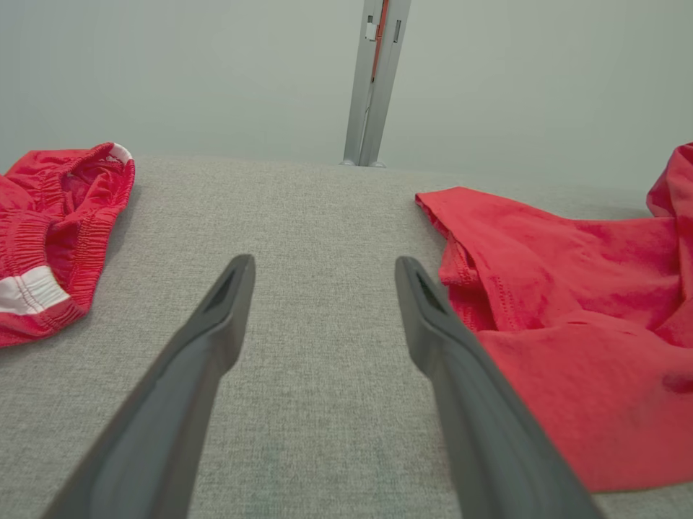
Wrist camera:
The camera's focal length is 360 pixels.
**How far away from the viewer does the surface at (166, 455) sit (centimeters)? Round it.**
6

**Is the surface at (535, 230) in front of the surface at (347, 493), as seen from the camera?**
no

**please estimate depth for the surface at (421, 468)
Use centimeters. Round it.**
16

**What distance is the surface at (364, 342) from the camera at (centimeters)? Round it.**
20

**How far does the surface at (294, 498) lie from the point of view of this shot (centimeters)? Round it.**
14

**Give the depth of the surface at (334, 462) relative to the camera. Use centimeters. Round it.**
16

